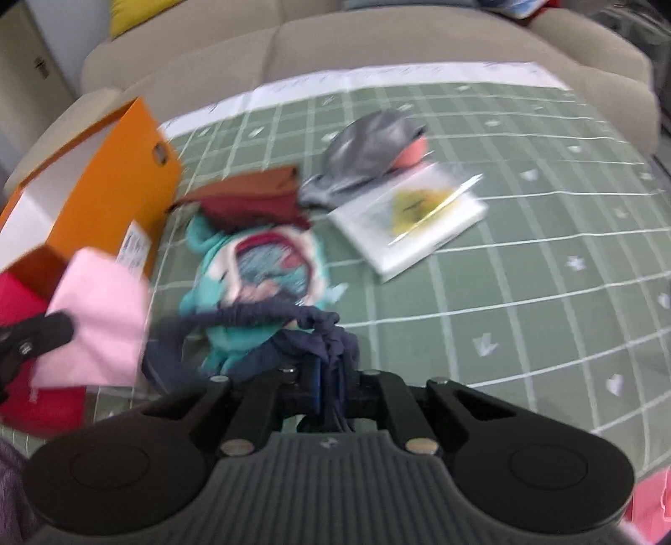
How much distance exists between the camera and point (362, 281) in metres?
0.210

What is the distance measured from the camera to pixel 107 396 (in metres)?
0.198

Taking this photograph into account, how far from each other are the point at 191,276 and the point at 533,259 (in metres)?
0.267

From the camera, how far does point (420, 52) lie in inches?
16.59

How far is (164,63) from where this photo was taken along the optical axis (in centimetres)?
84.1

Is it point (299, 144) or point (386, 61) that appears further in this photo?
point (386, 61)

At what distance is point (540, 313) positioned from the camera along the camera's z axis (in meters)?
0.172

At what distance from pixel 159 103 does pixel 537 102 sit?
712mm

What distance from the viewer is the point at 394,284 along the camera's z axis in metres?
0.204

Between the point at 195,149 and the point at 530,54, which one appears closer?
the point at 195,149

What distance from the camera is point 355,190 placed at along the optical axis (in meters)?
0.237

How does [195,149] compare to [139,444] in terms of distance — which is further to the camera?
[195,149]

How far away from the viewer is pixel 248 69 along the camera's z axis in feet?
1.733

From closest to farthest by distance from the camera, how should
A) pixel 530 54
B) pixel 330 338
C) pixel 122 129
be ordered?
pixel 330 338 → pixel 122 129 → pixel 530 54

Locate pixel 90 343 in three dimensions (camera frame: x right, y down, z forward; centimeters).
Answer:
(-12.4, 3.1, 12.5)

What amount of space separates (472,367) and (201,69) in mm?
829

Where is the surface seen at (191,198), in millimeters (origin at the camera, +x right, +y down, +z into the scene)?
(-108, -66, 221)

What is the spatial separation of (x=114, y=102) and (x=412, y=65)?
1003mm

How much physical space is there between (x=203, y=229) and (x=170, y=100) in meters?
0.517

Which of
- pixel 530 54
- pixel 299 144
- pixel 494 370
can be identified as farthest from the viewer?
pixel 530 54

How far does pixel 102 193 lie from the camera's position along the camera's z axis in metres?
0.195

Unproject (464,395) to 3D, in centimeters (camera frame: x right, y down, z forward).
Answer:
(4.0, 3.3, 8.3)

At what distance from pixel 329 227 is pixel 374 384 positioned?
0.161 m
